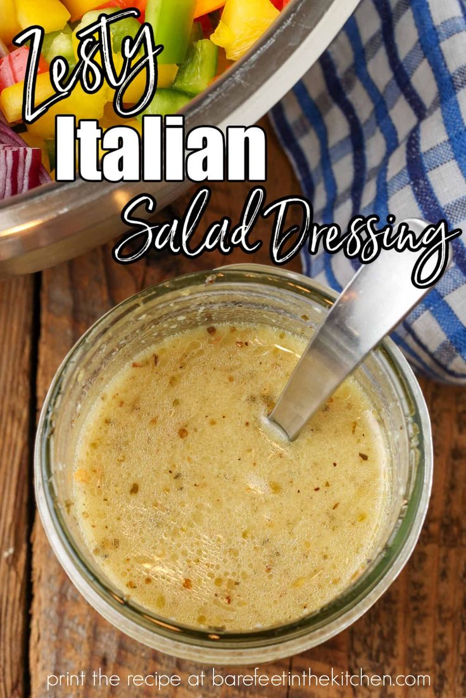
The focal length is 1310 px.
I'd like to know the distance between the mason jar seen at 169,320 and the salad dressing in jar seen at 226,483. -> 1.7 inches
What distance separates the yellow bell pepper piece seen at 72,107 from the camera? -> 12.1 inches
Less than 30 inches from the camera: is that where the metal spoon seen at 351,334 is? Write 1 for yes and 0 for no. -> 1
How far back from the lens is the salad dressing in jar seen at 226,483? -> 12.5 inches
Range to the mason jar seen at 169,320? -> 13.0 inches
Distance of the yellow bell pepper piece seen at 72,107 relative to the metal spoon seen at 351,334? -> 3.5 inches
